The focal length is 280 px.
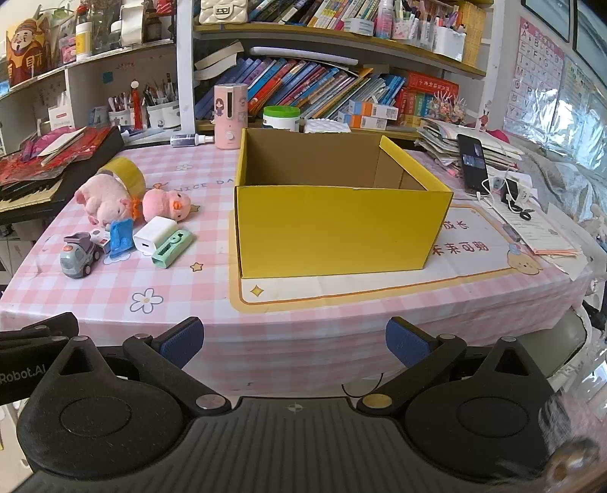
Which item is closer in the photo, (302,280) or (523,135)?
(302,280)

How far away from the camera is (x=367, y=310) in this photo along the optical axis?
11.97 inches

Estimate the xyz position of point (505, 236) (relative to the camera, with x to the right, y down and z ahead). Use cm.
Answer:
(42.7, -3.1, 45.2)

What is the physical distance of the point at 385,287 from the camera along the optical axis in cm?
33.1

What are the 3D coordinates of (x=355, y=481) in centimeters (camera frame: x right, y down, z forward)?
(1.0, 3.8, 3.5)

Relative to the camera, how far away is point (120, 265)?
327 millimetres

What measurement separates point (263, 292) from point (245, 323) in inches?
1.83

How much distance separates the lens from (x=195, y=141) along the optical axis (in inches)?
26.54

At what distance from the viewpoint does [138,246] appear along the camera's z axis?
1.139ft

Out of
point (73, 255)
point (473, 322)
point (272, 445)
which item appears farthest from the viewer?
point (473, 322)

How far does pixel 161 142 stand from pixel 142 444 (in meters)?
0.879

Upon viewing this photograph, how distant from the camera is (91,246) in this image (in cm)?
31.9

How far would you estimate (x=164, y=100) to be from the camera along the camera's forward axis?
2.544ft

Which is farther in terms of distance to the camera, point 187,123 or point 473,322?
point 187,123

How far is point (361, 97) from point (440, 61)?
299mm

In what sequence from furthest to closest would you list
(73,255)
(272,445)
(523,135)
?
1. (523,135)
2. (73,255)
3. (272,445)

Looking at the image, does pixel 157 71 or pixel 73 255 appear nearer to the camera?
pixel 73 255

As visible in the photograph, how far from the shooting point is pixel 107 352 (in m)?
0.075

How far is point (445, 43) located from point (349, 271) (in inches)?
30.94

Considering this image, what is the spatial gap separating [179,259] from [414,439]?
34.7 centimetres

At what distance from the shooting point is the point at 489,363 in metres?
0.063

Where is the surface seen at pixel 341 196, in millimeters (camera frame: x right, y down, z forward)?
(48, -54, 271)

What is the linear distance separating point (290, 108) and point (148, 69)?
0.595 meters
